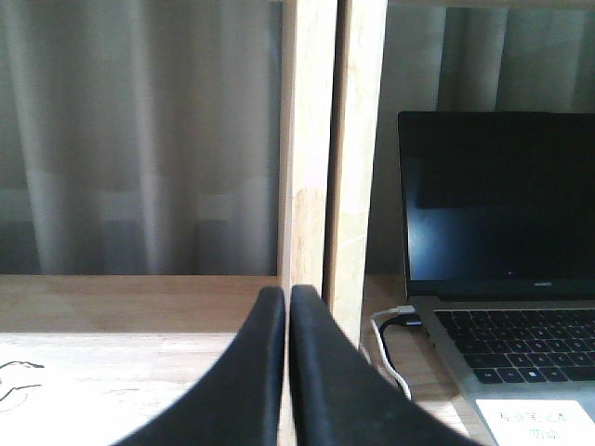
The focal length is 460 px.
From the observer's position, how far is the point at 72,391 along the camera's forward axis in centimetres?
36.4

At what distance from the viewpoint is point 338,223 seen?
257 mm

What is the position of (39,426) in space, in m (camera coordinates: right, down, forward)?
(-0.176, 0.161, 0.329)

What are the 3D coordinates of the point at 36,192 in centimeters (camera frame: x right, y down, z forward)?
(-32.8, -1.1, 61.0)

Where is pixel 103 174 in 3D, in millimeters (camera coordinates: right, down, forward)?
(-241, -35, 611)

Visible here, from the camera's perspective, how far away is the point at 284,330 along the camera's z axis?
0.327ft

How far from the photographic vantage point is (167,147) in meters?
0.604

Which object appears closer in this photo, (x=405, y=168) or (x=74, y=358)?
(x=74, y=358)

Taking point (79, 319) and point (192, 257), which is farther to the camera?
point (192, 257)

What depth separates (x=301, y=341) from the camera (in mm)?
91

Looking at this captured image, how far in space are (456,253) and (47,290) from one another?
1.494 feet

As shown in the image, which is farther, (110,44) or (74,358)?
(110,44)

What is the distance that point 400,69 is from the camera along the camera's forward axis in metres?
0.581

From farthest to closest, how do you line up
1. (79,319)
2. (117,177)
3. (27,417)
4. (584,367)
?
(117,177), (79,319), (584,367), (27,417)

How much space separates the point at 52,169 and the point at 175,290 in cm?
23.8

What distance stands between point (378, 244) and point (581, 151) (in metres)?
0.260

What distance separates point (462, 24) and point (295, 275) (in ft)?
1.572

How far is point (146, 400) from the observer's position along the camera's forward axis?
35.8cm

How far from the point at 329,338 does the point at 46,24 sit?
598 millimetres

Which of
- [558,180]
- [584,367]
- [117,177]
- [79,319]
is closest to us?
[584,367]

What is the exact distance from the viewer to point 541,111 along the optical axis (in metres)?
0.535

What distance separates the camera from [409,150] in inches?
20.88

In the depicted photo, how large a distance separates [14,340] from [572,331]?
0.529m
